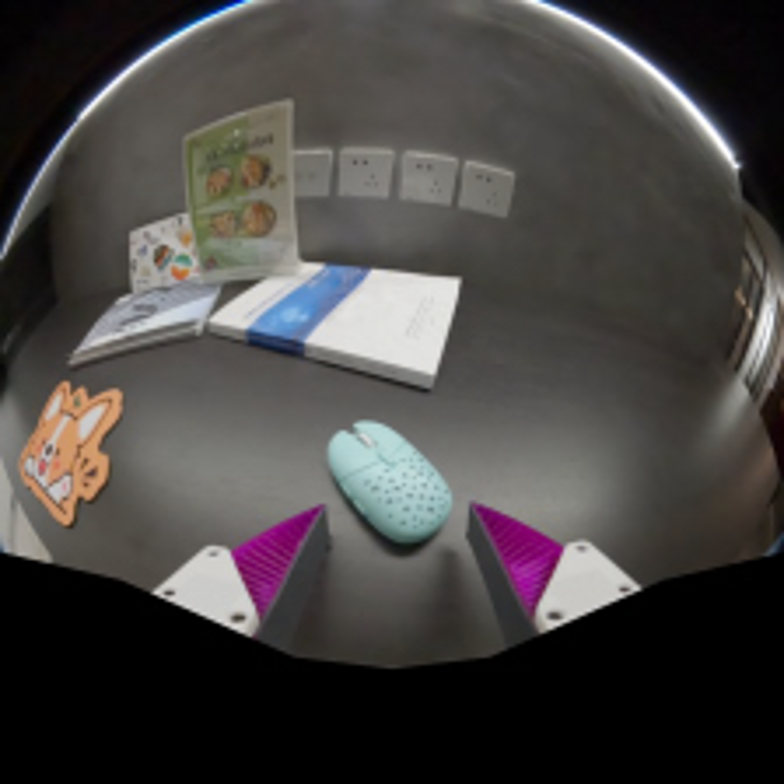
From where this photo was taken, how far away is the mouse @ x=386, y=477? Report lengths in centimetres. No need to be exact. It's 20 cm away.
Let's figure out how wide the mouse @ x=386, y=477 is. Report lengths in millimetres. Best guess: 59 mm.
